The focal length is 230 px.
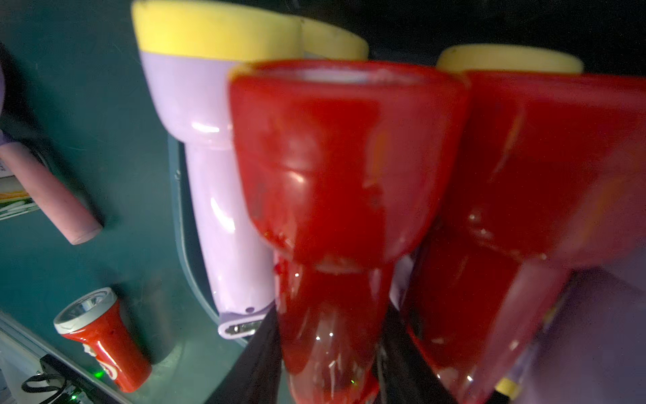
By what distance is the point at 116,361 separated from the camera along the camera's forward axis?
0.253 m

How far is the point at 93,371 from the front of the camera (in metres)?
0.356

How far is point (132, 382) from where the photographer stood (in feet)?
0.868

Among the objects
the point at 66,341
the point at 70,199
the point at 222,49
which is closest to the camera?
the point at 222,49

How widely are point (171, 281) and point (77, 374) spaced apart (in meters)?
0.342

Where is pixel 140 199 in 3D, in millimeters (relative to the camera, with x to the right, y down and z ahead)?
(-168, 4, 210)

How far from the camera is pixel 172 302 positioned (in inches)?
9.54

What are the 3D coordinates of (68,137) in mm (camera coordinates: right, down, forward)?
(-241, -50, 215)

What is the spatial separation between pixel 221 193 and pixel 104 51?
198 millimetres

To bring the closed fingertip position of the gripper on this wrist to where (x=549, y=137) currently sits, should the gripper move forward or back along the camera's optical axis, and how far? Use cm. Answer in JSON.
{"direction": "back", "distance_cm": 4.9}

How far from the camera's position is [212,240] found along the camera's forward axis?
0.272ft

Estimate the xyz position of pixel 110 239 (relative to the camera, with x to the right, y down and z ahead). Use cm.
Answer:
(-22.6, 4.5, 24.2)

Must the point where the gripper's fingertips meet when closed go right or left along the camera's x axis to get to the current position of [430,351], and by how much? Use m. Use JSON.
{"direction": "right", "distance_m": 0.030}

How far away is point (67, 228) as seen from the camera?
0.694ft

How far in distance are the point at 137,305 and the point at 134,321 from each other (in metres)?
0.030

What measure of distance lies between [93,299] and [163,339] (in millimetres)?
84

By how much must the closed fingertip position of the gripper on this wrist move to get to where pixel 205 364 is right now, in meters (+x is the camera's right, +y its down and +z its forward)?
(-0.137, 0.129, 0.163)

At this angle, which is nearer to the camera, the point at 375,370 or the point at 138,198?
the point at 375,370

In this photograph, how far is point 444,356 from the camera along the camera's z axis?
7.1 centimetres

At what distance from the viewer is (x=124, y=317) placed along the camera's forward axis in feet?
0.923

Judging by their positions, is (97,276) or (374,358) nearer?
(374,358)

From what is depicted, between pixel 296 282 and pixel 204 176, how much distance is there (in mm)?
42

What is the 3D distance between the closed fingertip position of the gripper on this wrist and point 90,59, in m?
0.259

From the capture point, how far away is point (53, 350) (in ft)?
1.248

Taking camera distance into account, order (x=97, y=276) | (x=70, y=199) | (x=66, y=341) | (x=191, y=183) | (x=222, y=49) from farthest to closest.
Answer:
1. (x=66, y=341)
2. (x=97, y=276)
3. (x=70, y=199)
4. (x=191, y=183)
5. (x=222, y=49)

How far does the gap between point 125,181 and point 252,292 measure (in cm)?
19.7
